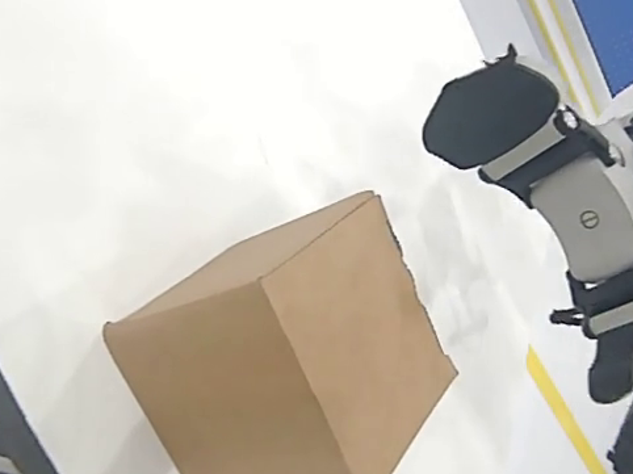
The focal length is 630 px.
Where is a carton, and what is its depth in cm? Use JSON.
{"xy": [284, 356], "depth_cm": 18.4}
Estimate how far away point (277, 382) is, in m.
0.19
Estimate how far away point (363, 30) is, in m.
0.41
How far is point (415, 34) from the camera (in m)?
0.48
